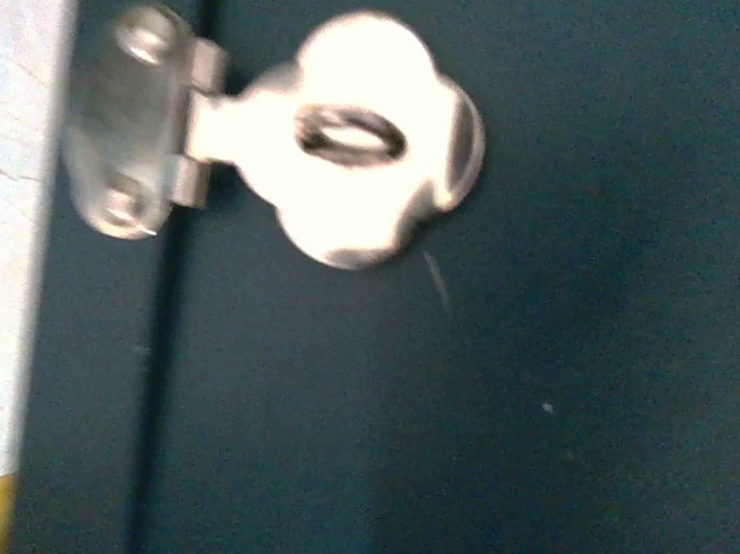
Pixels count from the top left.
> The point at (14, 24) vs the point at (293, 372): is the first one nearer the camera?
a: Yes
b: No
b
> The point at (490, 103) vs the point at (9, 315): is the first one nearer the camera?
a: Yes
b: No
a
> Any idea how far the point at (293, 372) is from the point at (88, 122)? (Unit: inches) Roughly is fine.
2 inches
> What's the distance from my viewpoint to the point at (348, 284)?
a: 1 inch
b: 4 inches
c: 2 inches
b
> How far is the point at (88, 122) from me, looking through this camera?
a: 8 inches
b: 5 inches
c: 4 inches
c
